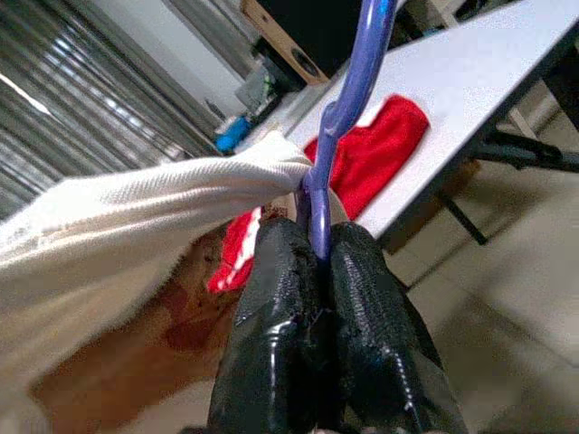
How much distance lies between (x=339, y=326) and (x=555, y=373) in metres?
0.991

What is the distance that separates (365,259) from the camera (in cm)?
7.1

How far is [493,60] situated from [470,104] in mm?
71

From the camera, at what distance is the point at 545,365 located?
0.813 meters

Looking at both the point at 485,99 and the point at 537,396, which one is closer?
the point at 485,99

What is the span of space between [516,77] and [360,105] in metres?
0.414

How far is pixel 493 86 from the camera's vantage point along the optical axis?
0.410 m

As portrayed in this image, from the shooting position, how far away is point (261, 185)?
9.4 centimetres

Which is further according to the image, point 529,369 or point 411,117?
point 529,369

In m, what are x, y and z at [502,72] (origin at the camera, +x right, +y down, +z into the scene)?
(0.247, -0.167, 0.412)

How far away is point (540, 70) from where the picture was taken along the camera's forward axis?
0.379 metres

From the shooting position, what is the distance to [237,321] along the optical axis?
0.212 feet

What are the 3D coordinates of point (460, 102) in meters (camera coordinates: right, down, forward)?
(0.213, -0.142, 0.445)

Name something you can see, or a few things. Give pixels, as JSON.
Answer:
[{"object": "purple hanger", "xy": [348, 89]}, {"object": "garment", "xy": [136, 207]}]

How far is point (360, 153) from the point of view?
491 mm

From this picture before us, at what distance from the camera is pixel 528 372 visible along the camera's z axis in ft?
2.712

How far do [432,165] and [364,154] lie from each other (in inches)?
3.85

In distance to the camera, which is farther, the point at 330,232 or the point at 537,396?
the point at 537,396
